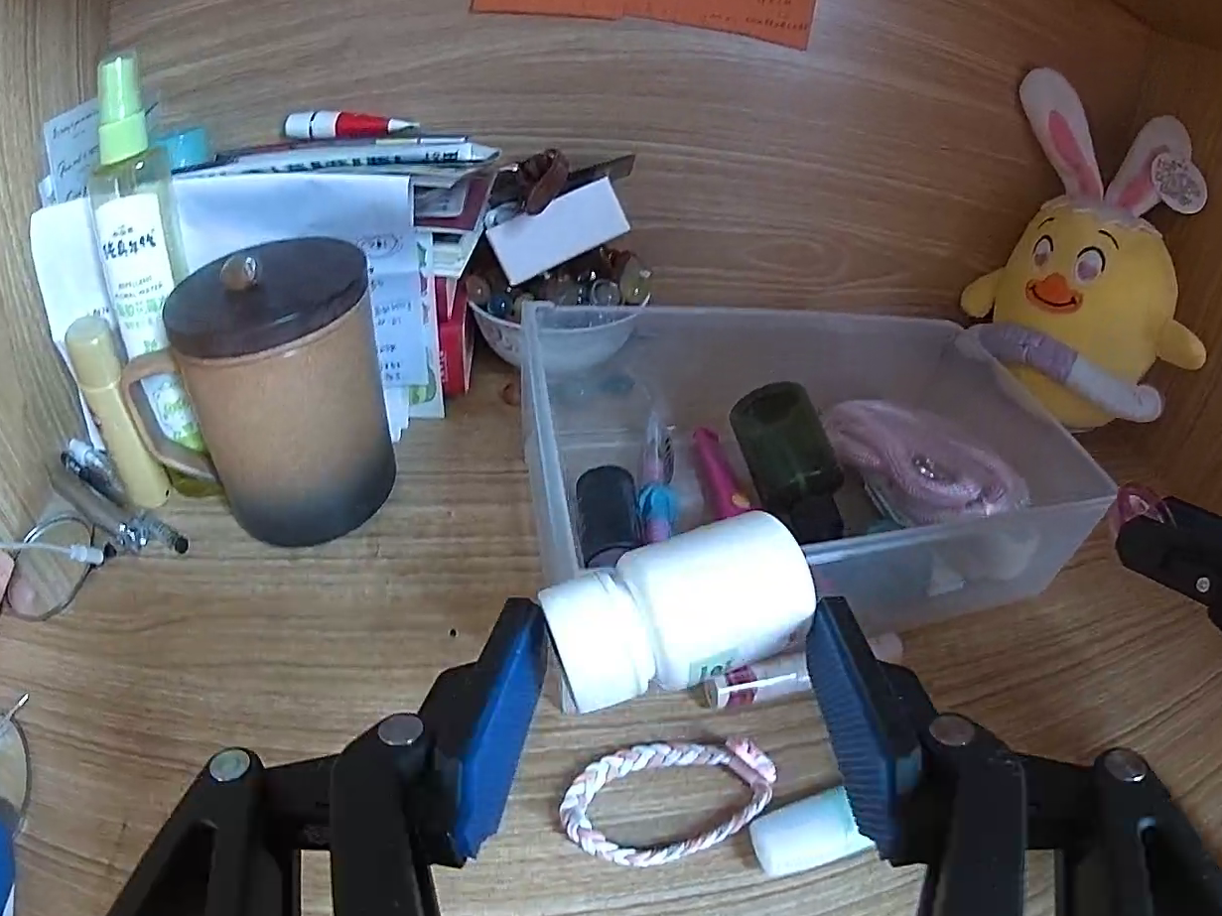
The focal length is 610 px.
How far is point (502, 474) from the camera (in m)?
0.290
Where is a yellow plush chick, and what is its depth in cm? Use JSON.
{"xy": [1078, 303], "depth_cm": 34.1}
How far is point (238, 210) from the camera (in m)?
0.190
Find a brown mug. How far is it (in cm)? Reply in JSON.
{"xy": [268, 329], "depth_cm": 16.6}
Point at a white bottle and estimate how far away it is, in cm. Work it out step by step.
Position in the image: (715, 598)
Edges: (556, 654), (808, 568)
Span in the image = √((808 - 556)² + (654 - 568)²) = 266 px
Physical span ≈ 4.7 cm
Depth = focal length · physical span / span in the image = 610 · 4.7 / 266 = 10.8 cm
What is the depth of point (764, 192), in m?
0.380
